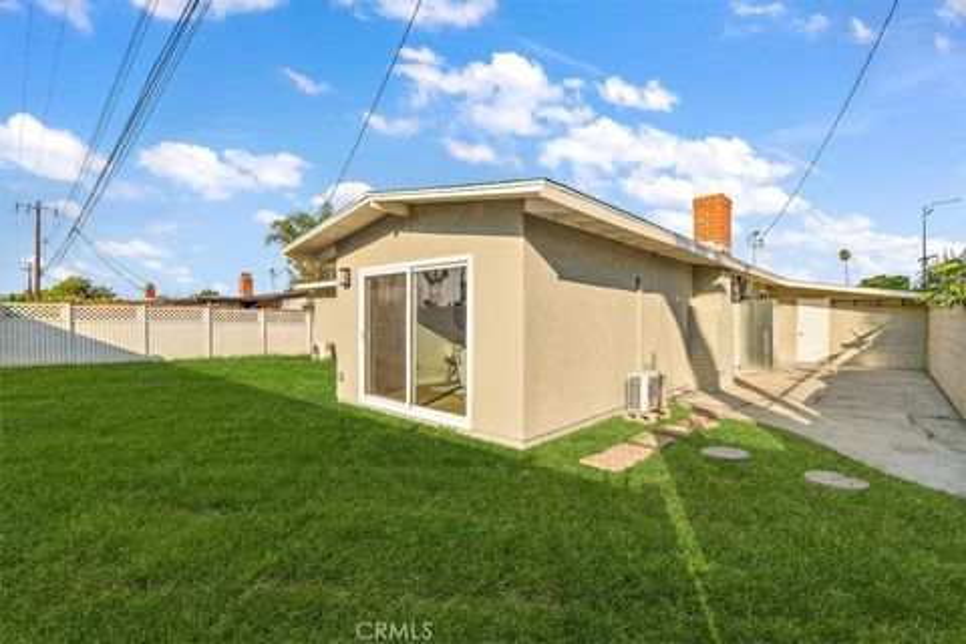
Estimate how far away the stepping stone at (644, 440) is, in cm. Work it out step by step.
Endpoints: (632, 437), (663, 444)
Physical size ~ 39.7 cm
Size in pixels = sqrt((663 - 632)**2 + (444 - 437)**2) = 32 px
Focal length ~ 510 px
Distance = focal length * physical size / size in pixels = 510 * 39.7 / 32 = 632.7 cm
